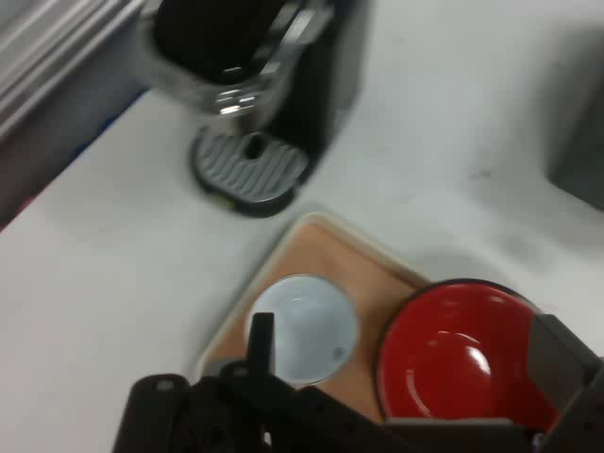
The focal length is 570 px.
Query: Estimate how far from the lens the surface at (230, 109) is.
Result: 13.3 in
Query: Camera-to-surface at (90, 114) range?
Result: 24.4 in
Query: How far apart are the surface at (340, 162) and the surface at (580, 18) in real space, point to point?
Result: 12.2 in
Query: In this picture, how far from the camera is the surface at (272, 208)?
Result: 21.0 in
